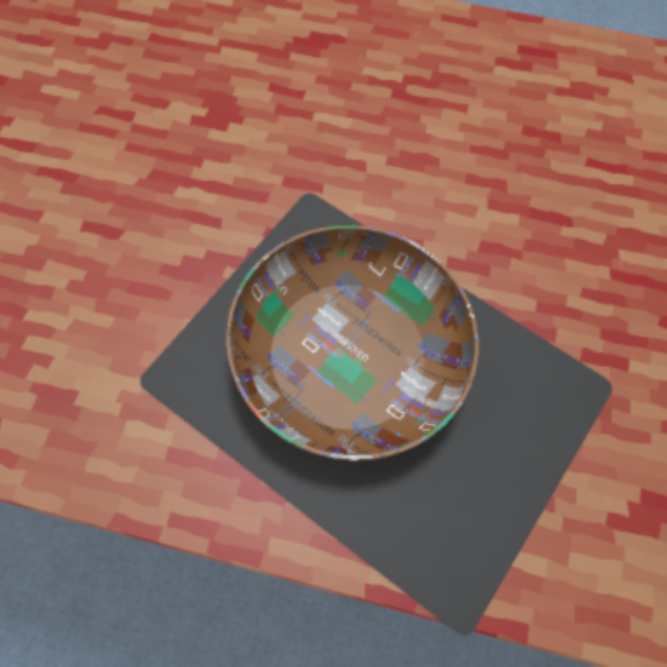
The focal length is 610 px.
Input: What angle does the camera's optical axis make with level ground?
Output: 68 degrees
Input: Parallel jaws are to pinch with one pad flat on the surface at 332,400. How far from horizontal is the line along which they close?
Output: 90 degrees
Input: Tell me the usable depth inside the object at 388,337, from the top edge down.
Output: 2 inches
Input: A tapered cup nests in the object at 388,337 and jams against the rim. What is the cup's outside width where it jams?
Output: 8 inches
